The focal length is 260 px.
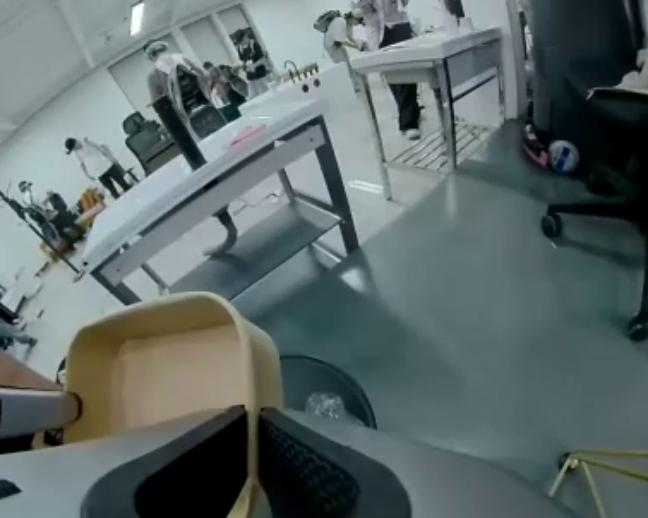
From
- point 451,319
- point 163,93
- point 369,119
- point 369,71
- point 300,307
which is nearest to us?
point 451,319

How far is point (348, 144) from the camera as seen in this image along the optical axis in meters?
2.437

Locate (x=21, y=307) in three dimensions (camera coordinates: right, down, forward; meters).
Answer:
(-5.061, 0.735, 2.479)

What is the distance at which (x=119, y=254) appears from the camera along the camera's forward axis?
1.477 feet

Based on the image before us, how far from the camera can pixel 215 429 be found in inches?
2.91

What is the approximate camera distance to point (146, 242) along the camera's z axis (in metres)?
0.480

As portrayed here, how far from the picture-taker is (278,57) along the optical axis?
4936 mm

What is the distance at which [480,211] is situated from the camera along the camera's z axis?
2.848ft

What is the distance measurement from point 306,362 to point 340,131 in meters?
2.932

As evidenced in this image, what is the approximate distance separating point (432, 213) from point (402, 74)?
0.620 meters

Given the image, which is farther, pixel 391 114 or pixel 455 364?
pixel 391 114

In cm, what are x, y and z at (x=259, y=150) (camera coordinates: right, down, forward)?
(-14.3, -26.2, 58.6)

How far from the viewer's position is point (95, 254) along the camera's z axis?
40.7cm

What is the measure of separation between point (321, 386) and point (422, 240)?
60.1cm

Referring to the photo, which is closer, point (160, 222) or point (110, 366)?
point (110, 366)

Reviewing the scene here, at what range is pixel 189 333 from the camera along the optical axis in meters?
0.141

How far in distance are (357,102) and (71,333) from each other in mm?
4515

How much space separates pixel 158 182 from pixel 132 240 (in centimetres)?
20.6

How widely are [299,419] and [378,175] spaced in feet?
6.293

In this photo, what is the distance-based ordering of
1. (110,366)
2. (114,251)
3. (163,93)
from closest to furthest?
(110,366) → (114,251) → (163,93)

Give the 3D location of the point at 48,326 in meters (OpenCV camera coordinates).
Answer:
(-2.966, 0.705, 1.771)

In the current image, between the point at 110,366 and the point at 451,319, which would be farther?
the point at 451,319

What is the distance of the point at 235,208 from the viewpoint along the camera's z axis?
2109mm
